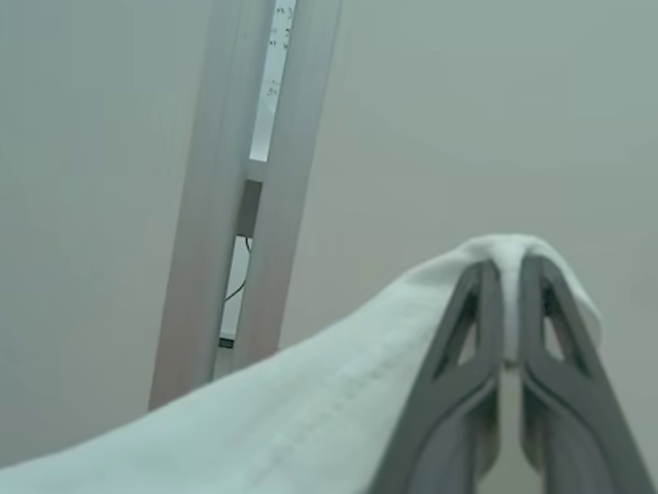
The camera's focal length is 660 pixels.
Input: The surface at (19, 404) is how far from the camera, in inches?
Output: 21.3 in
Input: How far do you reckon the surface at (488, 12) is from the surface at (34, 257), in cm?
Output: 36.9 cm
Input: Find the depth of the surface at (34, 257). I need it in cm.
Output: 53.1 cm
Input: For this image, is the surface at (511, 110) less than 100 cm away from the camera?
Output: yes
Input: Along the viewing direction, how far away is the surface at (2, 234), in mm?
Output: 534 mm
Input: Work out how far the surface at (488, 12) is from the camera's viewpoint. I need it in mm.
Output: 449 mm
